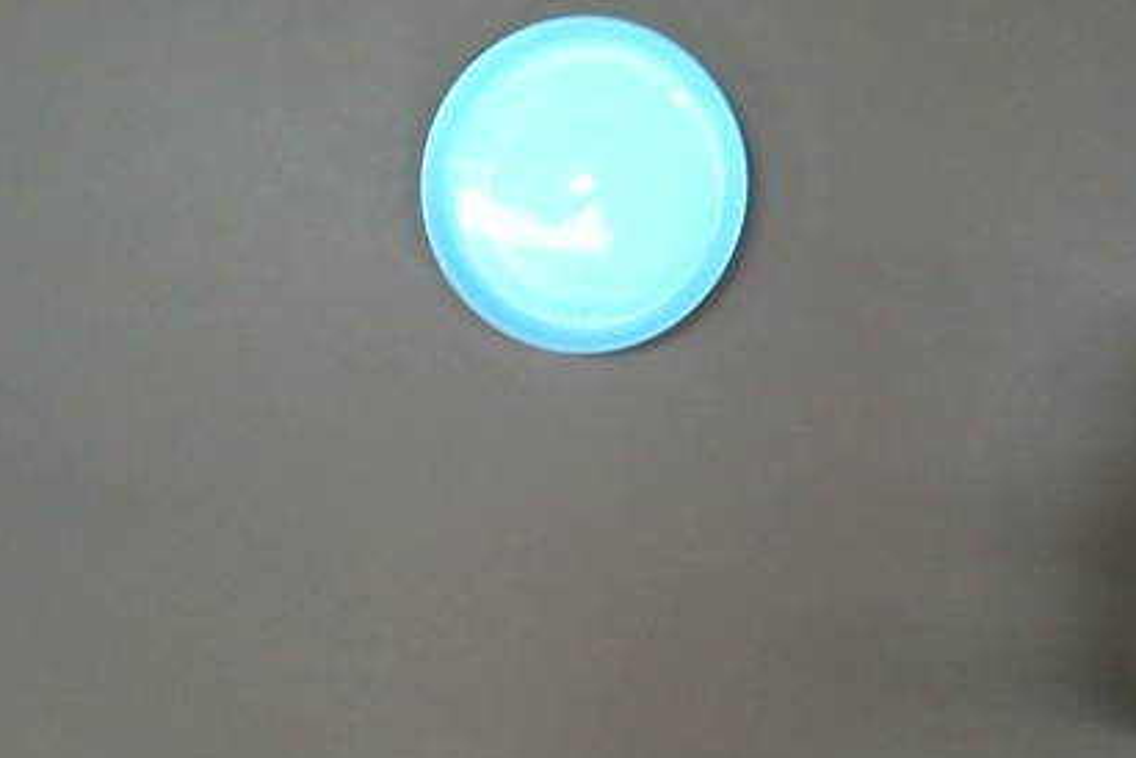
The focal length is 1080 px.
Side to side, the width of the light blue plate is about 18.6 cm.
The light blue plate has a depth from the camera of 61.6 cm.
